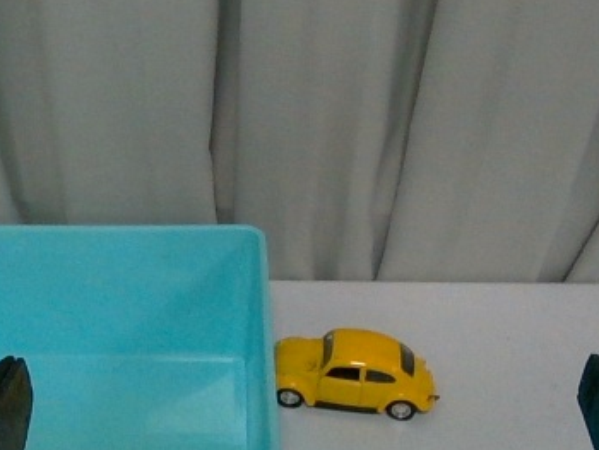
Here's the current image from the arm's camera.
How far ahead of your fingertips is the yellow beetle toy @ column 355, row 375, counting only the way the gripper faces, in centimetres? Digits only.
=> 23.5
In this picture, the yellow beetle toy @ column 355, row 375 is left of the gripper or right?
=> right
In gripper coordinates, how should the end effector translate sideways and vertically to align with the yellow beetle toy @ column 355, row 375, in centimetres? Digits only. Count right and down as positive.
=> 6.5, 22.1
